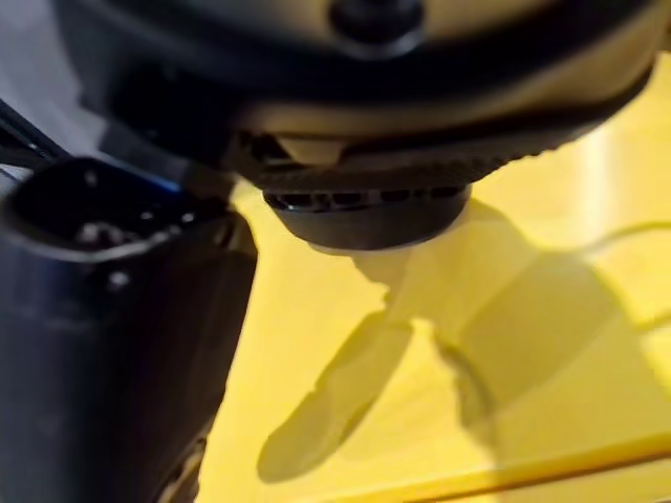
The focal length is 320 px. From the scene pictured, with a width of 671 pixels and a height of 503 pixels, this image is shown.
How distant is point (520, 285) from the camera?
13.1 cm

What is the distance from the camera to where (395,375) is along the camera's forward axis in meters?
0.135

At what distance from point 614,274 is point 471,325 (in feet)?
0.179

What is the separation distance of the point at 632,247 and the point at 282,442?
0.533 ft

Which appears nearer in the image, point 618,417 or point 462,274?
point 618,417

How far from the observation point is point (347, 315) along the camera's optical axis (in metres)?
0.161

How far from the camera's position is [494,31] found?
0.042 m

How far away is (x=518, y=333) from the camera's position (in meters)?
0.122

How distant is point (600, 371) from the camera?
0.105 meters

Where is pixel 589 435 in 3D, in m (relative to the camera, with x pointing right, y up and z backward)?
(0.076, -0.055, -0.098)

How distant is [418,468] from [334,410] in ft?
0.132

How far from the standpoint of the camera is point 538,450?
0.102 m

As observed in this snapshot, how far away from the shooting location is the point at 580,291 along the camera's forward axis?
12.0 cm

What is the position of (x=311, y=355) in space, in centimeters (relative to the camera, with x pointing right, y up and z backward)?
(-1.6, -4.9, -15.9)

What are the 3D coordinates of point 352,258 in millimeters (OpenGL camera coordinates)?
(5, 0, -181)

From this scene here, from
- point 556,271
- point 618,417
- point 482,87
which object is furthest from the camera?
point 556,271

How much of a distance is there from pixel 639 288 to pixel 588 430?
0.174 ft

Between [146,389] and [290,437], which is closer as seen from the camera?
[146,389]

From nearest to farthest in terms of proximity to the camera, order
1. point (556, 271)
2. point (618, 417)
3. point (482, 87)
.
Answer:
point (482, 87) < point (618, 417) < point (556, 271)

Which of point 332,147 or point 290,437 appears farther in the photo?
point 290,437

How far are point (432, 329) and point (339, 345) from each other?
1.79 inches

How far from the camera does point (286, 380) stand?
0.516 ft

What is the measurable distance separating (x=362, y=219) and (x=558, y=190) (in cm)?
9.8
